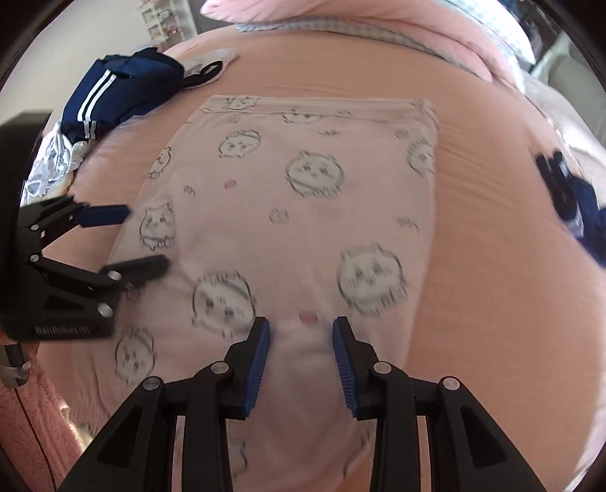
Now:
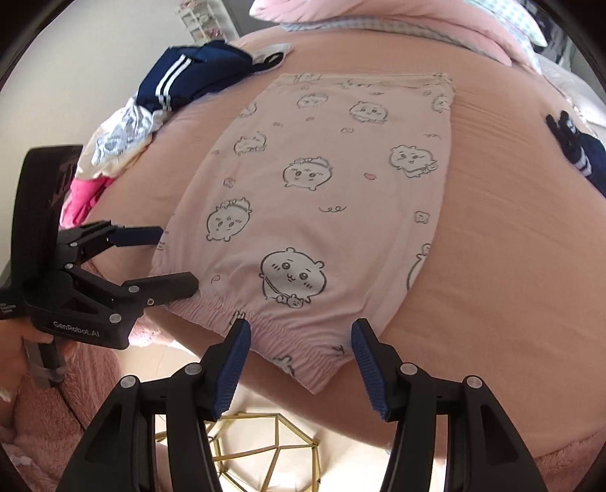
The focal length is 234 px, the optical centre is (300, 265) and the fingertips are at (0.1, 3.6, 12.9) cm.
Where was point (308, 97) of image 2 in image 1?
[235, 137]
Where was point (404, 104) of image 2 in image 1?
[366, 151]
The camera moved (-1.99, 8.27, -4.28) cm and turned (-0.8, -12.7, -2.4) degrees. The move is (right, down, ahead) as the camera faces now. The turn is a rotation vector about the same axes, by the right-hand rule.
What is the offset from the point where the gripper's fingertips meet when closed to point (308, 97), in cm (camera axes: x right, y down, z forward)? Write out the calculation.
In image 1: (235, 137)
Lens distortion: too large to triangulate
Estimated depth ~ 22.2 cm
Right of the camera ~ 0.9 cm
Down from the camera ~ -19.7 cm
Offset = (right, down, depth) - fingertips = (0.9, -19.7, 22.2) - (0.1, 3.6, 12.9) = (0.8, -23.3, 9.3) cm
Between the fingers? no
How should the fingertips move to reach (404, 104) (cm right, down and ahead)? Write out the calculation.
In image 1: (366, 151)
Lens distortion: too large to triangulate
Estimated depth ~ 18.0 cm
Right of the camera ~ 10.6 cm
Down from the camera ~ -16.5 cm
Offset = (right, down, depth) - fingertips = (10.6, -16.5, 18.0) - (0.1, 3.6, 12.9) = (10.5, -20.1, 5.1) cm
Between the fingers? no
